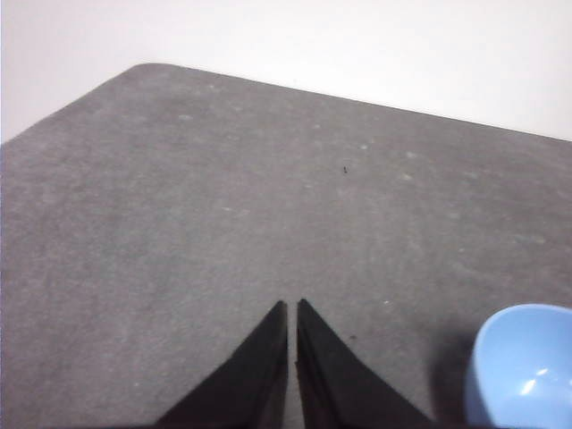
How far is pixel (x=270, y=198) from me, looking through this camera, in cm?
40 centimetres
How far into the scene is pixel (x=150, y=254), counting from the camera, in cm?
30 centimetres
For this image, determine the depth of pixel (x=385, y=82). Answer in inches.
27 inches
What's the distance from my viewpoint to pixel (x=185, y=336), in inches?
10 inches
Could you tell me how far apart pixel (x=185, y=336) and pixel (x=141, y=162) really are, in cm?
23 centimetres
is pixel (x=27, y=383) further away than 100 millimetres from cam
yep
